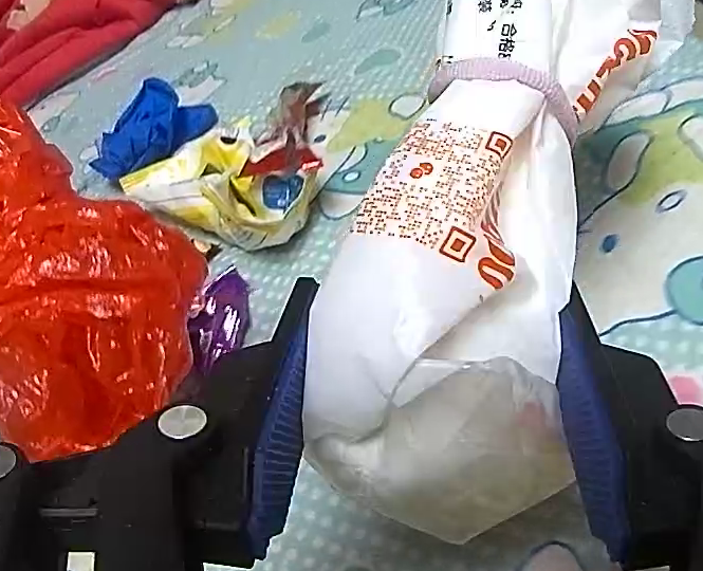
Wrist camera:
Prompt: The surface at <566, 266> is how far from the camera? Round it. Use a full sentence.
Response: The range from the camera to the surface at <566, 266> is 4 inches.

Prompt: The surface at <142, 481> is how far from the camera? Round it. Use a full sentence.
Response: The range from the camera to the surface at <142, 481> is 3 inches.

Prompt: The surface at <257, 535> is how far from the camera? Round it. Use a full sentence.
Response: The range from the camera to the surface at <257, 535> is 3 inches.

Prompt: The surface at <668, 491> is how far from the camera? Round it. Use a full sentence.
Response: The range from the camera to the surface at <668, 491> is 3 inches.

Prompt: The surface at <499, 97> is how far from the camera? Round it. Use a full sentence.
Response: The range from the camera to the surface at <499, 97> is 5 inches.

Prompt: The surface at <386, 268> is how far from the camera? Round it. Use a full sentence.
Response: The range from the camera to the surface at <386, 268> is 4 inches.

